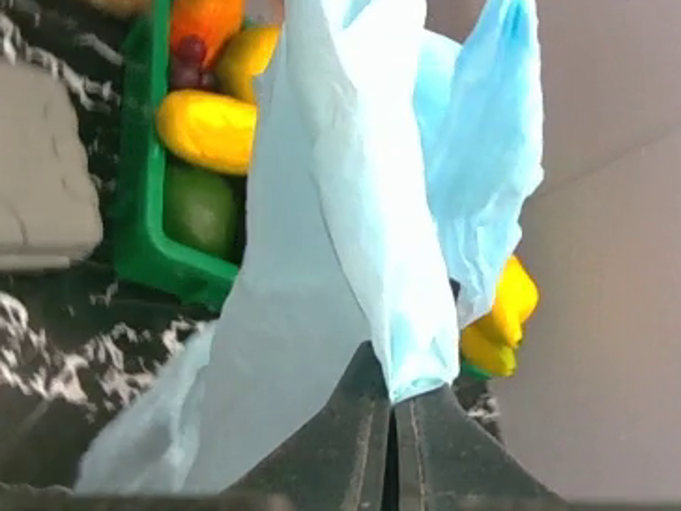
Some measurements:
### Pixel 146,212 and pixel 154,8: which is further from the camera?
pixel 154,8

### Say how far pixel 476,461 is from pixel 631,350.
68.4cm

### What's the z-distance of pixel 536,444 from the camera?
77.2cm

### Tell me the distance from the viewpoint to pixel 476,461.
8.9cm

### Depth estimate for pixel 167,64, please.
56.0cm

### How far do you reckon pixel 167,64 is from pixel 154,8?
4.9cm

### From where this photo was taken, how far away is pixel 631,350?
72.2cm

